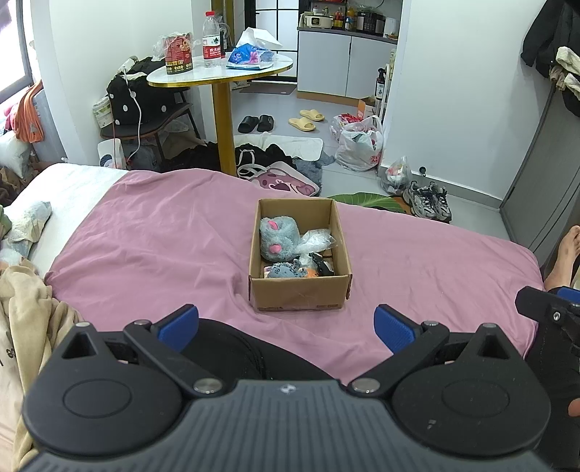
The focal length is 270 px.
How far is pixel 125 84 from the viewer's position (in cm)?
89.2

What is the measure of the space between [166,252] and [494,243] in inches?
30.69

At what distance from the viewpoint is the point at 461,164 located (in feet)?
4.13

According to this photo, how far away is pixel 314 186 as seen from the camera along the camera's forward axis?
127.4 centimetres

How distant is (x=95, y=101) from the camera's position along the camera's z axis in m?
0.99

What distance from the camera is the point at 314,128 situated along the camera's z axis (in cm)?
179.5

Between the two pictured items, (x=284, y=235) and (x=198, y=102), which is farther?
(x=198, y=102)

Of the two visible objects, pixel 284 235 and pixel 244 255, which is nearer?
pixel 284 235

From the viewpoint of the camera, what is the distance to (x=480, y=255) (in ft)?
1.68

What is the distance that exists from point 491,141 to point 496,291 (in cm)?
113.6

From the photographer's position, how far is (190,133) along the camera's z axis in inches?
57.00

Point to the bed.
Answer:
(145, 232)

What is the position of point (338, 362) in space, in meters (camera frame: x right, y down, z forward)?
(0.075, 0.173, 0.356)

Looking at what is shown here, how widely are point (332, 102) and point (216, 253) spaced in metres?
2.25

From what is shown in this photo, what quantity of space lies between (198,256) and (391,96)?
1312mm

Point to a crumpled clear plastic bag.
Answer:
(315, 241)

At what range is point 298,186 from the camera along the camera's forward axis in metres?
1.24

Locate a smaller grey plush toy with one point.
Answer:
[285, 272]

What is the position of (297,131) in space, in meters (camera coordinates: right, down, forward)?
(0.078, -0.790, 1.810)

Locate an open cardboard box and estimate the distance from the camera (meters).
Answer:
(299, 296), 0.399 meters

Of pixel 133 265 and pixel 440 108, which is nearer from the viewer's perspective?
pixel 133 265
